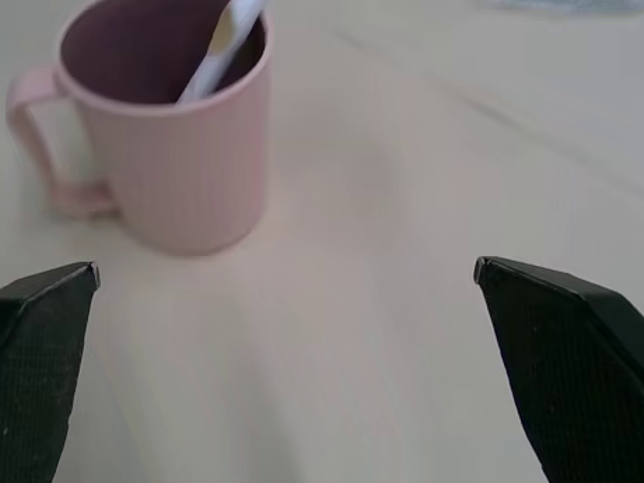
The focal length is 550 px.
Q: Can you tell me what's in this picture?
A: A pink mug with a white, stick-like item in it stands on a pale surface, with two dark gripper fingers at the bottom corners of the view.
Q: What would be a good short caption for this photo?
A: Pink mug between gripper fingers
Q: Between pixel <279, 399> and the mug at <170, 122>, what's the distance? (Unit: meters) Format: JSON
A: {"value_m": 0.119}
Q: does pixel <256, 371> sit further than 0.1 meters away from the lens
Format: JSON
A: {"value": true}
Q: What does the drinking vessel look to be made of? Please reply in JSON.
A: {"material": "plastic"}
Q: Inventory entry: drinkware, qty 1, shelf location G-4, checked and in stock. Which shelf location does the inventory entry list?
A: The entry lists shelf location G-4.
